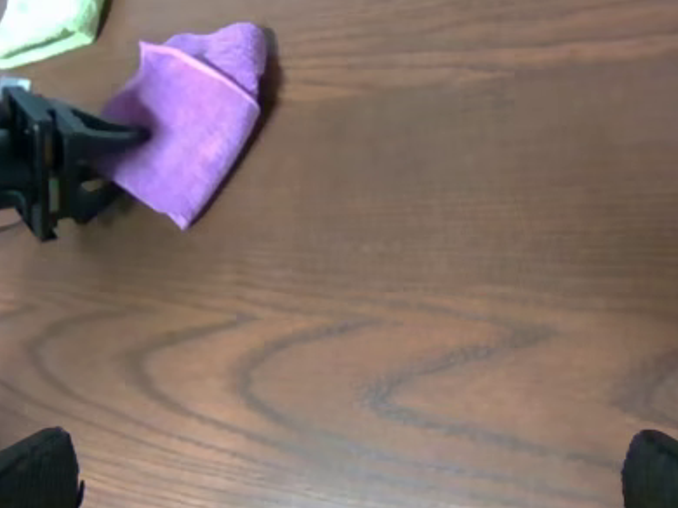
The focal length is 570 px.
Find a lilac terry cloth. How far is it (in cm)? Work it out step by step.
Position in the image: (186, 98)
Edge pixels: (135, 195), (232, 24)
Size in pixels = √((232 - 135)² + (195 - 24)²) = 197 px
Real size ≈ 16.2 cm
Distance = focal length · real size / size in pixels = 570 · 16.2 / 197 = 46.9 cm
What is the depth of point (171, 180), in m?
0.435
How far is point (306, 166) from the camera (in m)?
0.421
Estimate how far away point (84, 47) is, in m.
0.602
